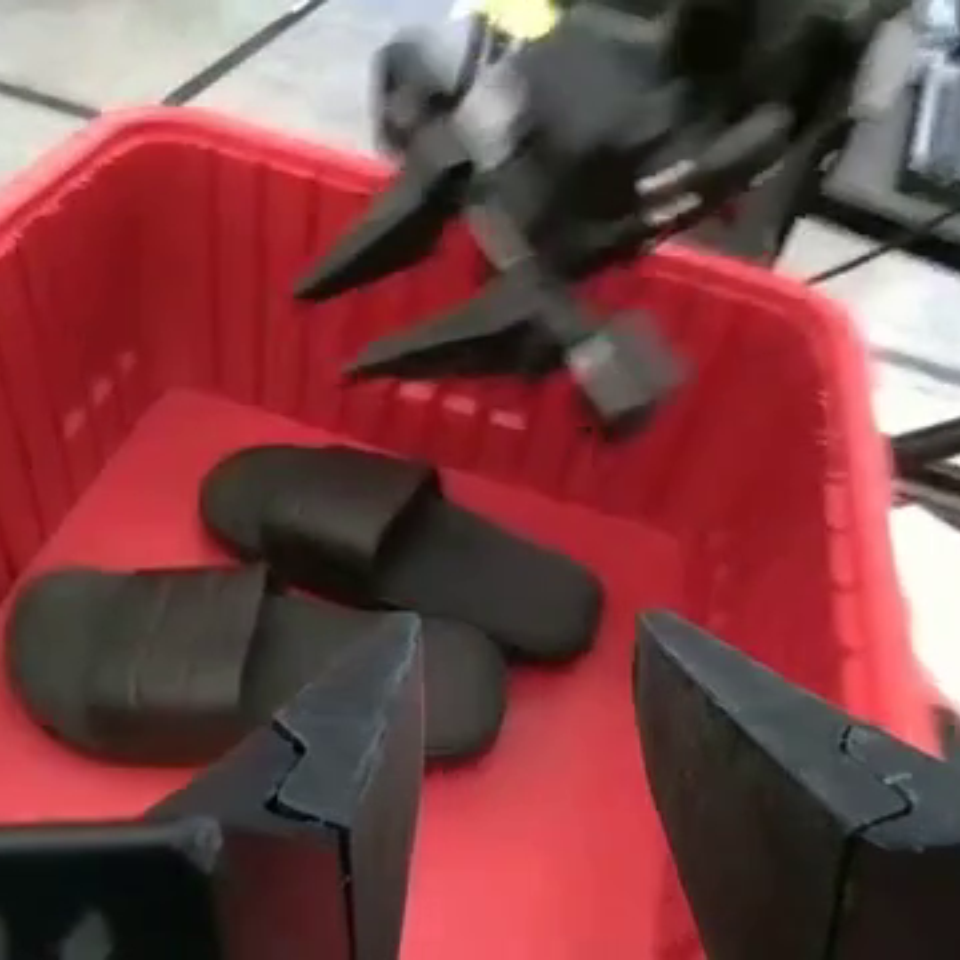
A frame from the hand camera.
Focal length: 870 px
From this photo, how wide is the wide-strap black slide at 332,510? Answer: 8.9cm
